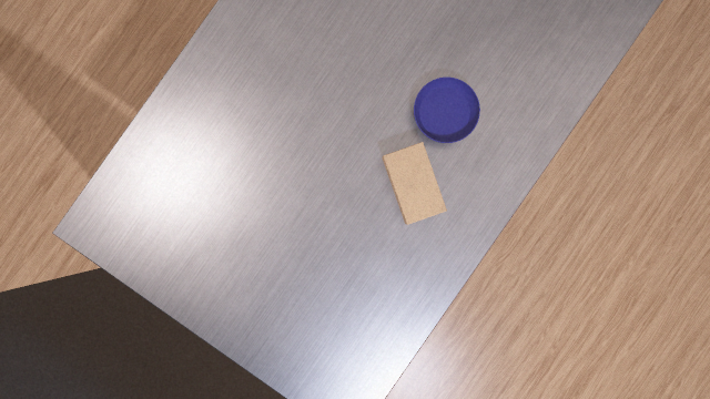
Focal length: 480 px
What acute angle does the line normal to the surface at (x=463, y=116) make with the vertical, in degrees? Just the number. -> 1
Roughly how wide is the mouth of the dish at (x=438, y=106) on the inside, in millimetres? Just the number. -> 99
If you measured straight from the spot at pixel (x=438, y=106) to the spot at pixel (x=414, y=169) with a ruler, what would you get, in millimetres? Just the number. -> 112
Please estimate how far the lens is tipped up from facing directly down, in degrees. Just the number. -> 1
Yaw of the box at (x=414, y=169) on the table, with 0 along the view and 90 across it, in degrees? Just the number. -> 23
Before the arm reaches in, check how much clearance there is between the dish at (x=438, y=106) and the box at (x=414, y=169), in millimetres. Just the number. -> 12
